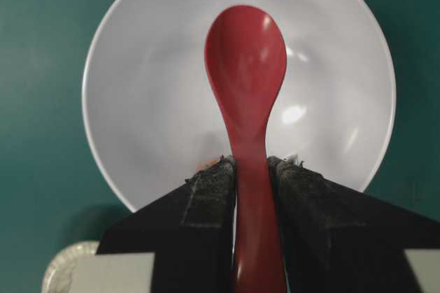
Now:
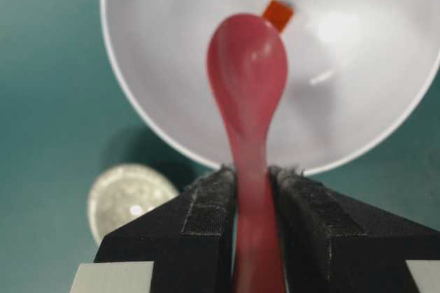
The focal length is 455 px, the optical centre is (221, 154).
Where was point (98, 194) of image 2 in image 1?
[56, 272]
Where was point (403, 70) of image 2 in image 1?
[355, 154]
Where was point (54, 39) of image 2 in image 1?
[30, 117]
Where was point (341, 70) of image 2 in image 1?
[299, 156]
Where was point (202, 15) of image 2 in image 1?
[175, 101]
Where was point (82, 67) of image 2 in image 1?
[55, 145]
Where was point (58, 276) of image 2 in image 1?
out of view
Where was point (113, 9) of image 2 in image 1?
[95, 84]
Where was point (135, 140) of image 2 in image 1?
[99, 219]
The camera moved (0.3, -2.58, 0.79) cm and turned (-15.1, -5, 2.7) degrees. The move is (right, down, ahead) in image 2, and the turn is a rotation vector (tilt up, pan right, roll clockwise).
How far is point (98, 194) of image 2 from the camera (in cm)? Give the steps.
Match in image 1: (56, 272)
Lens distortion: small
Without the rotation = (56, 272) rotated by (15.1, 5, -2.7) degrees = (107, 154)
Disparity in y = 154 - 194 = -40 px
Pixels from centre = 154 - 154 = 0 px
Depth = (focal length × move down - pixels from centre × move ahead) / disparity = (455 × (-2.58) - 0 × 0.79) / (-40) = (-1173.9 - 0) / (-40) = -1173.9 / (-40) = 29.3 cm
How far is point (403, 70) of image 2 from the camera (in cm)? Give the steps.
Match in image 1: (355, 154)
Lens distortion: small
Without the rotation = (355, 154) rotated by (15.1, 5, -2.7) degrees = (403, 21)
Disparity in y = 21 - 70 = -49 px
Pixels from centre = 21 - 154 = -133 px
Depth = (focal length × move down - pixels from centre × move ahead) / disparity = (455 × (-2.58) - (-133) × 0.79) / (-49) = (-1173.9 - (-105.07)) / (-49) = -1068.83 / (-49) = 21.8 cm
